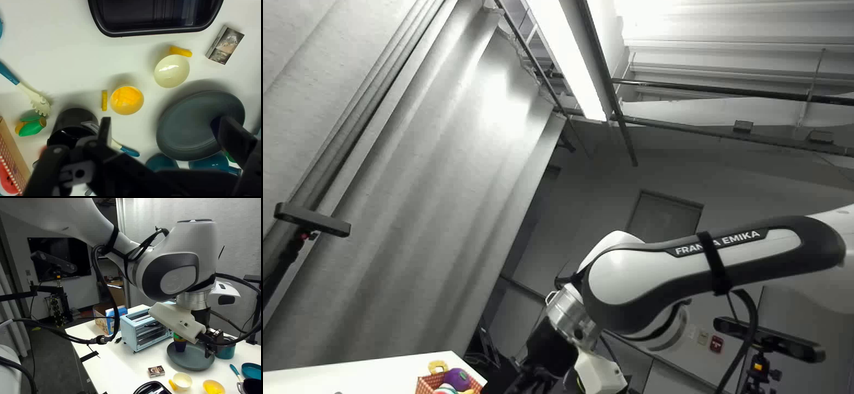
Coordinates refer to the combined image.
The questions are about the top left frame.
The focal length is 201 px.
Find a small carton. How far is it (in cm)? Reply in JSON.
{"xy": [225, 45], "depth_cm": 44.4}
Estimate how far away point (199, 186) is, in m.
0.09
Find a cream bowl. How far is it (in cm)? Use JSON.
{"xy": [170, 76], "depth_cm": 47.6}
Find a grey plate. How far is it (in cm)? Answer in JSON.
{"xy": [185, 127], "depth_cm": 58.5}
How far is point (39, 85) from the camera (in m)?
0.46
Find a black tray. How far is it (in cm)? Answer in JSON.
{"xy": [152, 32], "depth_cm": 39.9}
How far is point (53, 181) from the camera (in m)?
0.09
